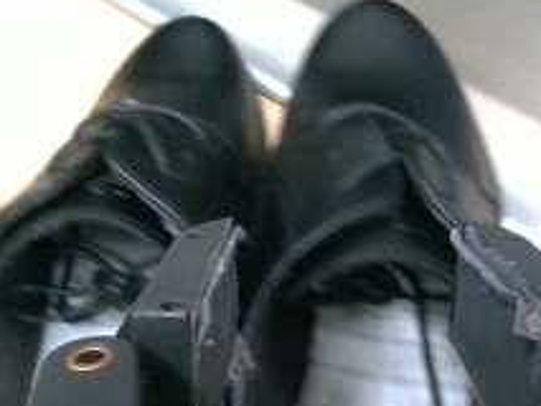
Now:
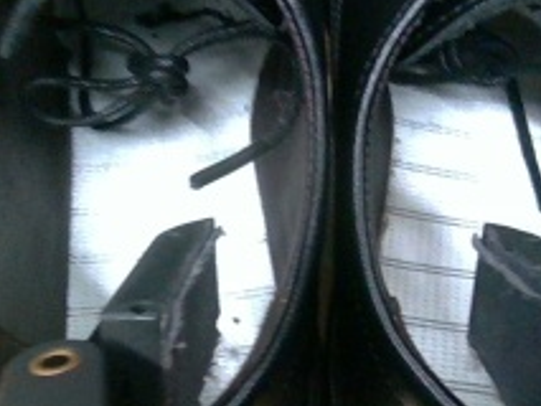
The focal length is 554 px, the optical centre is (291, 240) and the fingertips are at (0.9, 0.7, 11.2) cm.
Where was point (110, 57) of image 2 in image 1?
[83, 272]
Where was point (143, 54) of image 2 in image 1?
[106, 272]
